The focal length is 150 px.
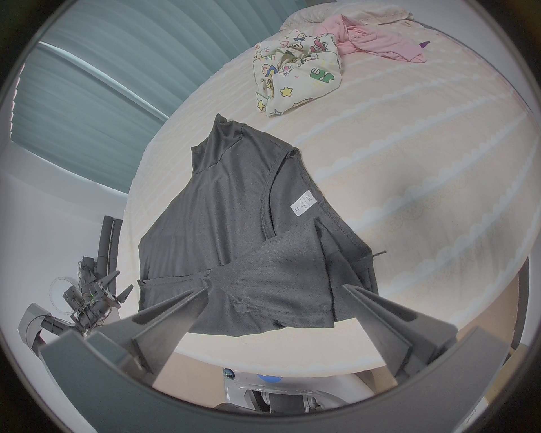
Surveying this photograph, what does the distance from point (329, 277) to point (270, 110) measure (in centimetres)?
28.6

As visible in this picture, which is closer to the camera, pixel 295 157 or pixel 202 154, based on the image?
pixel 295 157

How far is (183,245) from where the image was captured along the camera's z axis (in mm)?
281

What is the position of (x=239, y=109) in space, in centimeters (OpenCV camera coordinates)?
(-8.4, -29.3, 33.9)

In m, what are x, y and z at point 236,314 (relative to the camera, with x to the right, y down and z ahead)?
(-0.046, 0.137, 0.180)

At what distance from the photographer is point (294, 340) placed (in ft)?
0.464

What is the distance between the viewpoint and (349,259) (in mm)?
138

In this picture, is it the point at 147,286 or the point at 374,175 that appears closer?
the point at 374,175

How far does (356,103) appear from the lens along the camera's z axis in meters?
0.181

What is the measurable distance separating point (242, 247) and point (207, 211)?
108 mm

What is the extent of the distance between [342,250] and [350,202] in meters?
0.057

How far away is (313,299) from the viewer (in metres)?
0.135

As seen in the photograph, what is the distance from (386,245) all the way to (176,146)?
708 mm

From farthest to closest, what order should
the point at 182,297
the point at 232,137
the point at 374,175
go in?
the point at 232,137 > the point at 374,175 > the point at 182,297

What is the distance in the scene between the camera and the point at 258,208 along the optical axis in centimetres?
21.3

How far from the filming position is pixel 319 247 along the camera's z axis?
0.147m

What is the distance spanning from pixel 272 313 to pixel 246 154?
0.253 meters

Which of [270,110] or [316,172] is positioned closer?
[316,172]

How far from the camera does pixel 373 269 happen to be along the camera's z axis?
126 mm

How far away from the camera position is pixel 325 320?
126mm

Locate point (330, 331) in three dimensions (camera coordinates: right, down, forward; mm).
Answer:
(67, 126, 128)

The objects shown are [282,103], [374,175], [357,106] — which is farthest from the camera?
[282,103]

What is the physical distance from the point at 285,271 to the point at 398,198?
5.97 inches
